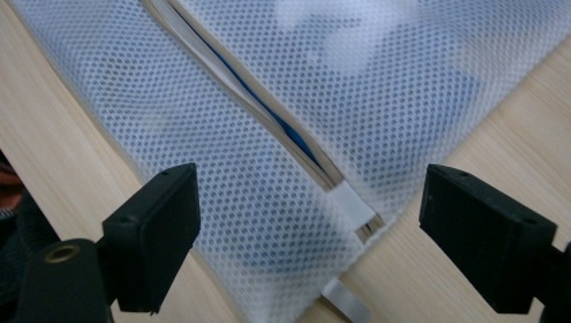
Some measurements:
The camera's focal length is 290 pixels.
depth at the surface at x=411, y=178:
16.3 cm.
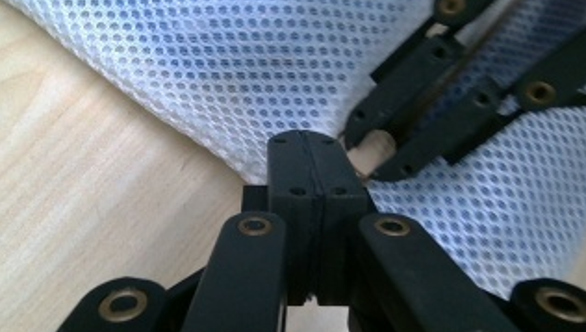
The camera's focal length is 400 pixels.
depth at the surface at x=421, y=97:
13.3 cm.
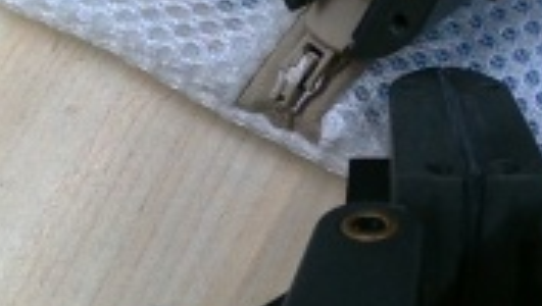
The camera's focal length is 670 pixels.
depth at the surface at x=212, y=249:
11.5 cm.
